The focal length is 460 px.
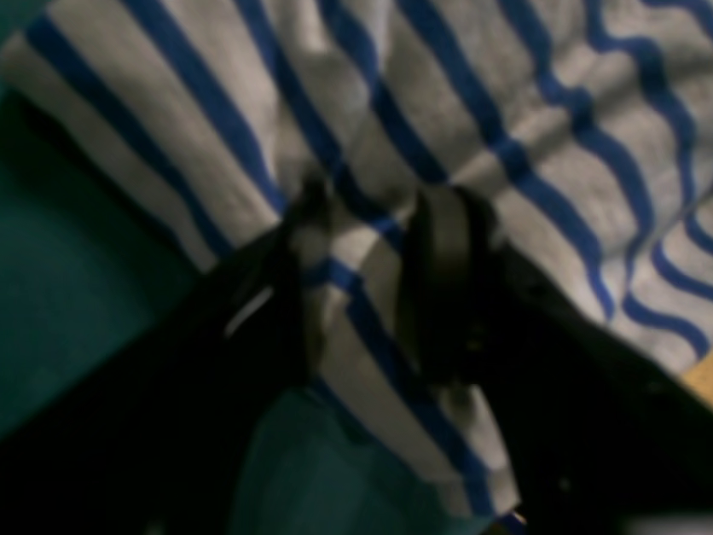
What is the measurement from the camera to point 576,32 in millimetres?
127

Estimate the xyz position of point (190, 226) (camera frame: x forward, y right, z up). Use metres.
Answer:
(0.106, -0.037, 0.009)

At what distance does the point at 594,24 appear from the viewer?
0.422 ft

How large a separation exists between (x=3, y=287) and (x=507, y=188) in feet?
0.395

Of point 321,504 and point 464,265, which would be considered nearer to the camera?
point 464,265

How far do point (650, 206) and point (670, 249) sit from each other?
0.027m

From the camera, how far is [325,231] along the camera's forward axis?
4.30 inches

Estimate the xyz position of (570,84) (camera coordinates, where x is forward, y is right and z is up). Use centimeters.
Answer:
(12.7, 6.1, 5.2)

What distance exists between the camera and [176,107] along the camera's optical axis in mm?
96

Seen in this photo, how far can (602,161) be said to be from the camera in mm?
128

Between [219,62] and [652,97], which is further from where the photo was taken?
[652,97]

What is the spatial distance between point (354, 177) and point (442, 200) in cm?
2.7

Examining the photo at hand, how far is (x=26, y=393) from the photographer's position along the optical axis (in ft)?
0.361

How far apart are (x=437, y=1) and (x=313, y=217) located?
0.064 meters

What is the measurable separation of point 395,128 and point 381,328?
50 millimetres

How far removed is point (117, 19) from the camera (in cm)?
9.1

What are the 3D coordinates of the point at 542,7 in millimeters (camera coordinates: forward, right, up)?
(121, 51, 71)

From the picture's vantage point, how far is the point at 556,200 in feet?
0.397

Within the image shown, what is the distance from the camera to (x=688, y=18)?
0.430 ft

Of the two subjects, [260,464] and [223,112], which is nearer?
[223,112]
